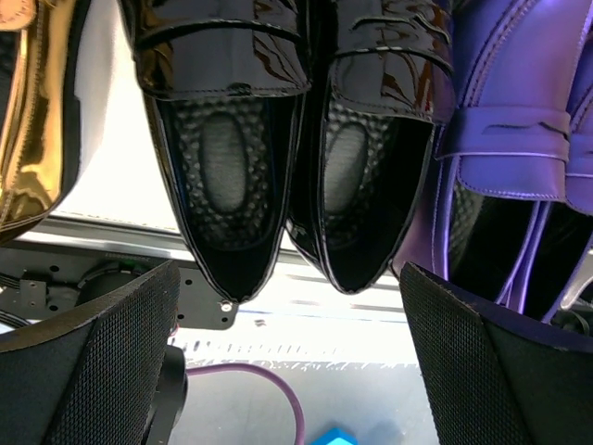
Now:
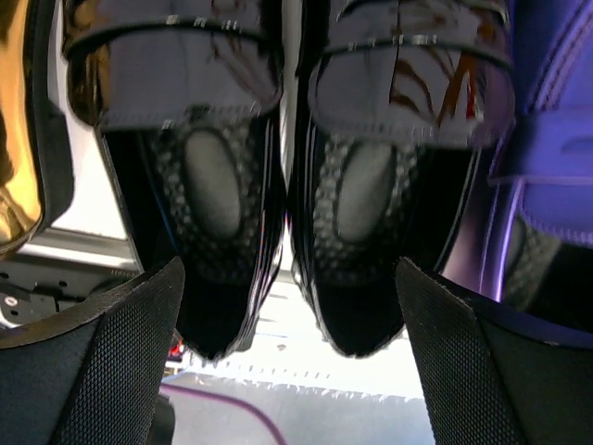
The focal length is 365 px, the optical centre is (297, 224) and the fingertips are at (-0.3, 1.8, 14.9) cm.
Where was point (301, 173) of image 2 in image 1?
[315, 146]
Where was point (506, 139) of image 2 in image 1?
[446, 127]
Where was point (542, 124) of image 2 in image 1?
[469, 116]
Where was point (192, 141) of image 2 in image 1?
[210, 124]
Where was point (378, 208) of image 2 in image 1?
[354, 182]
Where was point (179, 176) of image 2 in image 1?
[196, 155]
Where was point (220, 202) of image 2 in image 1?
[229, 178]
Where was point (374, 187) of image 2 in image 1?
[352, 166]
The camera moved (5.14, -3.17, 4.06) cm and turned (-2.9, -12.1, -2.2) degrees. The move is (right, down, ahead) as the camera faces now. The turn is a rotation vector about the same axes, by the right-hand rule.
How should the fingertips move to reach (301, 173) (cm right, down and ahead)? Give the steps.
In image 1: (315, 146)
Lens distortion: small
Corrected for the turn = (315, 146) rotated by (2.9, 12.1, 2.2) degrees = (399, 126)
Disparity in x = 399 - 301 = 98 px
Pixels from centre = 399 - 297 = 102 px
Depth = (focal length × move right - pixels from centre × move ahead) / disparity = (365 × 5.14 - 102 × 4.06) / 98 = (1876.1 - 414.12) / 98 = 1461.98 / 98 = 14.9 cm
Right of the camera = (x - centre x) × depth / focal length = (301 - 297) × 14.9 / 365 = 0.2 cm
Down from the camera = (y - centre y) × depth / focal length = (173 - 224) × 14.9 / 365 = -2.1 cm
From the fingertips = (right, down, depth) - fingertips = (0.2, -2.1, 14.9) - (-0.3, 1.8, 14.9) = (0.5, -3.9, 0.0) cm
Between the fingers? no
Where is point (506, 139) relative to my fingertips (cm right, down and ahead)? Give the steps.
In image 1: (446, 127)
Lens distortion: small
Corrected for the turn = (446, 127) rotated by (2.9, 12.1, 2.2) degrees = (554, 102)
Disparity in x = 554 - 506 = 48 px
Pixels from centre = 554 - 297 = 257 px
Depth = (focal length × move right - pixels from centre × move ahead) / disparity = (365 × 5.14 - 257 × 4.06) / 48 = (1876.1 - 1043.42) / 48 = 832.68 / 48 = 17.3 cm
Right of the camera = (x - centre x) × depth / focal length = (506 - 297) × 17.3 / 365 = 9.9 cm
Down from the camera = (y - centre y) × depth / focal length = (139 - 224) × 17.3 / 365 = -4.0 cm
From the fingertips = (right, down, depth) - fingertips = (9.9, -4.0, 17.3) - (-0.3, 1.8, 14.9) = (10.2, -5.8, 2.4) cm
Between the fingers? no
